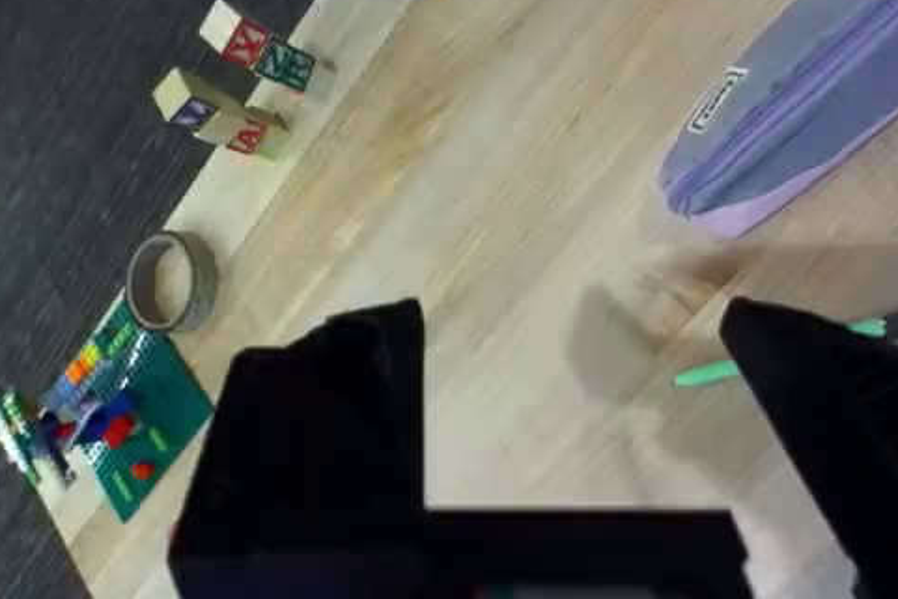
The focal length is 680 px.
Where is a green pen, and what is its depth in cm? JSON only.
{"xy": [708, 374], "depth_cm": 41.0}
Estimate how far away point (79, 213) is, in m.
2.13
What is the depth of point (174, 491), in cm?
62.6
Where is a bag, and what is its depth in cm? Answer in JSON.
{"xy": [837, 79], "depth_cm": 31.2}
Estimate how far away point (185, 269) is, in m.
0.64
